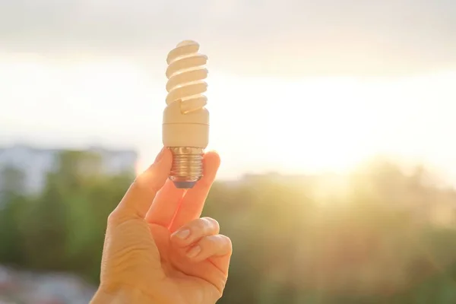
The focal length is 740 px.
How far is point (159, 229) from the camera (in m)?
0.58
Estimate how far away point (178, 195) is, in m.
0.58
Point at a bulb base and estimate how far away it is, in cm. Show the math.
Pixel: (186, 166)
Edge pixels: (183, 188), (189, 147)
Span in pixels = √((189 − 183)² + (188 − 147)²) = 41 px
True span ≈ 2.9 cm
Depth = focal length × true span ÷ span in pixels = 740 × 2.9 ÷ 41 = 52.3 cm
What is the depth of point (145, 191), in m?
0.53
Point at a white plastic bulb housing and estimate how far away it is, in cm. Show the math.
Pixel: (186, 113)
Edge pixels: (186, 40), (186, 188)
Span in pixels = 188 − 40 = 148 px
True span ≈ 10.2 cm
Depth = focal length × true span ÷ span in pixels = 740 × 10.2 ÷ 148 = 51.0 cm
